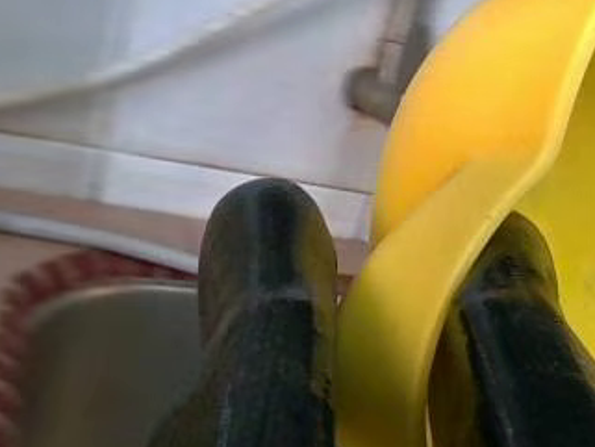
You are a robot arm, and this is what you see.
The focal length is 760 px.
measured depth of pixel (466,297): 75mm
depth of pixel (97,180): 468mm
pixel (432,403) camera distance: 77mm
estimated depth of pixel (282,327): 71mm
